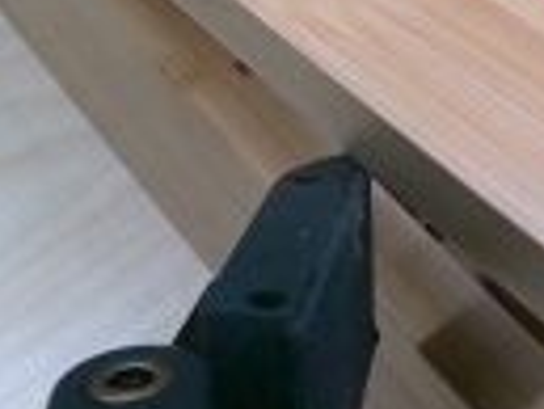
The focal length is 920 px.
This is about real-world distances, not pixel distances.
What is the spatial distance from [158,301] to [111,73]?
0.052 m

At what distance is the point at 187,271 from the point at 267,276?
0.137 m

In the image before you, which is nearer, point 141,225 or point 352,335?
point 352,335

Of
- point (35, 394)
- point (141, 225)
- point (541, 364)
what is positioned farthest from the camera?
point (141, 225)

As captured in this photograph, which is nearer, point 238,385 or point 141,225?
point 238,385

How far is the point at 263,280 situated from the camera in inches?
3.06

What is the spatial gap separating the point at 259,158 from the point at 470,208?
0.046 metres

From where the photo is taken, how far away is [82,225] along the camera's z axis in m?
0.225

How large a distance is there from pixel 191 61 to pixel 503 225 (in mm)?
74

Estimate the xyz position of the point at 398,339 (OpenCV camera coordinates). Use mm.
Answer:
(14, 15, 102)

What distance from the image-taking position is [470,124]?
0.082 m

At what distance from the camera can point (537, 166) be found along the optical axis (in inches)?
3.06

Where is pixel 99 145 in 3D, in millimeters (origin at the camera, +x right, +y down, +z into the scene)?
(-40, -15, 239)

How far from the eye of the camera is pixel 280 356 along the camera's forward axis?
0.239 ft

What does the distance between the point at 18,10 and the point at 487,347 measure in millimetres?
181

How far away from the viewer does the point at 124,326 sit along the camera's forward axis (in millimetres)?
208

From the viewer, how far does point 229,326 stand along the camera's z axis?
74 millimetres

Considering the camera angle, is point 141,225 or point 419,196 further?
point 141,225

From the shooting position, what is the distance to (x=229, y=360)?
74 millimetres

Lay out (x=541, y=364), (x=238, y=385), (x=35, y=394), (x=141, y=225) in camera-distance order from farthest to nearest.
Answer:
(x=141, y=225) > (x=35, y=394) > (x=541, y=364) > (x=238, y=385)

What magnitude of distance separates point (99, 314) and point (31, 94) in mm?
70

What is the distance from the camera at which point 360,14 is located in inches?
3.70

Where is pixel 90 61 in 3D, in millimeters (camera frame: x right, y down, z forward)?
(-35, -29, 197)
